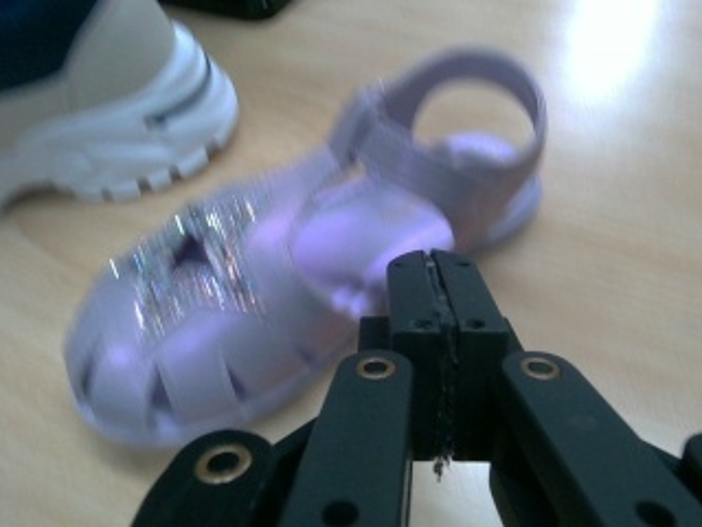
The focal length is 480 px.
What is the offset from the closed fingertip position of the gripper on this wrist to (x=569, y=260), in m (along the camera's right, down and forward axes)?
(0.068, -0.008, 0.070)

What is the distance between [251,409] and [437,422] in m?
0.081

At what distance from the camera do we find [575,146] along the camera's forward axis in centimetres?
22.0

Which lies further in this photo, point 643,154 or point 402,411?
point 643,154

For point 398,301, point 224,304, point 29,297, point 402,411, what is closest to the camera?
point 402,411

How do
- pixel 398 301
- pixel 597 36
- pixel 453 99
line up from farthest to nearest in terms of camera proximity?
1. pixel 597 36
2. pixel 453 99
3. pixel 398 301

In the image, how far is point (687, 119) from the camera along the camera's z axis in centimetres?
22.6

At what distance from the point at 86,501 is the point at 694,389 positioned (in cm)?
19.1

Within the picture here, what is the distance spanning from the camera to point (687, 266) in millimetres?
175

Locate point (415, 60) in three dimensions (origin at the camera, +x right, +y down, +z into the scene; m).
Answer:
(0.038, -0.117, 0.273)

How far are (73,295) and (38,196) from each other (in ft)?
0.210

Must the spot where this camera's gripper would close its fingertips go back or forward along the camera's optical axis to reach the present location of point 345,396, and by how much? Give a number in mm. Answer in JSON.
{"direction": "back", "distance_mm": 47}

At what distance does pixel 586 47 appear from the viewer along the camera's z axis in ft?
0.885

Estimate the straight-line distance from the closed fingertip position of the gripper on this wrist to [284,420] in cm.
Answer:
7.0

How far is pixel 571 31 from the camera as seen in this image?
0.280 meters

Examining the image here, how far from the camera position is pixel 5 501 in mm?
148

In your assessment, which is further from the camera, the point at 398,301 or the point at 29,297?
the point at 29,297

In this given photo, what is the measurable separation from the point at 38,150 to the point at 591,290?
222 millimetres

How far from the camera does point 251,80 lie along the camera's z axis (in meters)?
0.272

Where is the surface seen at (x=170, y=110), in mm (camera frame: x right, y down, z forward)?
(-75, -64, 205)

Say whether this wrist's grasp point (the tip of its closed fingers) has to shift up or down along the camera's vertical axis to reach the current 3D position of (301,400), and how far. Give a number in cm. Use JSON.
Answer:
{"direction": "down", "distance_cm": 3.8}

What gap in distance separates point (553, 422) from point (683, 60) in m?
0.292

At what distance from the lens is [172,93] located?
204 millimetres

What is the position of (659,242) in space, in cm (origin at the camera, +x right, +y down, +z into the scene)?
(12.4, -0.8, 18.2)

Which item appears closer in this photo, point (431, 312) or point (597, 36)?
point (431, 312)

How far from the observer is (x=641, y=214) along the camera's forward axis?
19.2cm

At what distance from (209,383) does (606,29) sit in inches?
11.87
